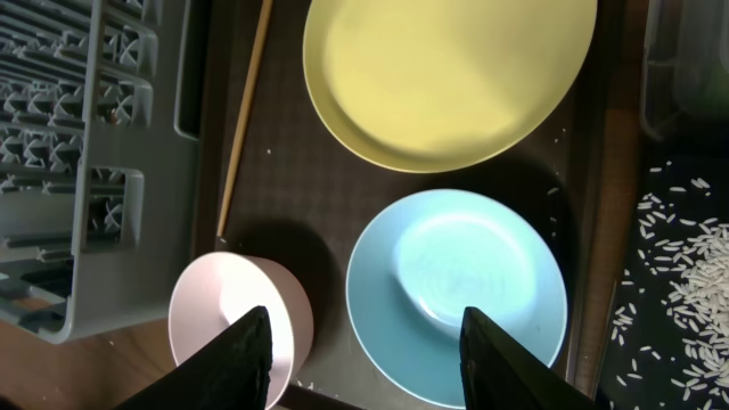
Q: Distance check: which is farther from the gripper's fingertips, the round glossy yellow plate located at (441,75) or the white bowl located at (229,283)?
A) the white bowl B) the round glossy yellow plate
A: A
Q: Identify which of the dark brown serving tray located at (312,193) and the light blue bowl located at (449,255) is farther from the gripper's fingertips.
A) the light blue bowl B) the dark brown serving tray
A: B
